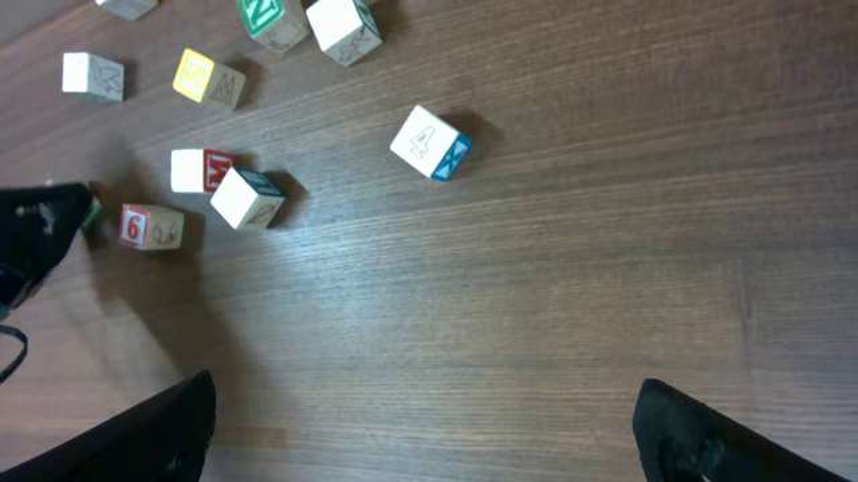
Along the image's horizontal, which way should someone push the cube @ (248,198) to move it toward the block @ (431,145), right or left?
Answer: right
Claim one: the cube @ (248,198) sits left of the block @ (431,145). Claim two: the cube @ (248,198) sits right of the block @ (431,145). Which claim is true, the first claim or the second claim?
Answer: the first claim
